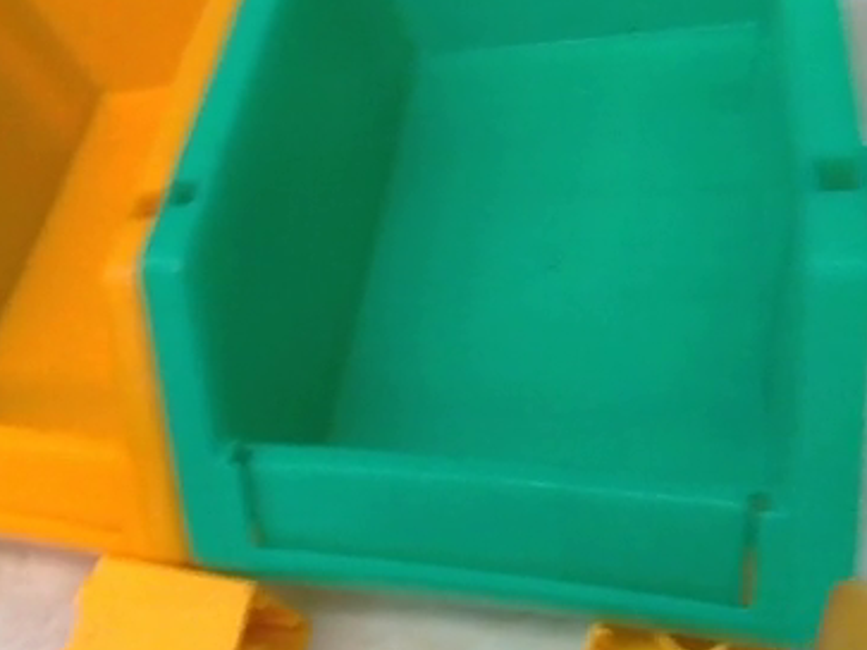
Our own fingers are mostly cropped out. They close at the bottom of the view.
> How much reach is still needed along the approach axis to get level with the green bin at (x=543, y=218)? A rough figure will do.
6 inches in the pointing direction.
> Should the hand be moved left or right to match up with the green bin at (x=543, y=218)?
Going by the photo, right.
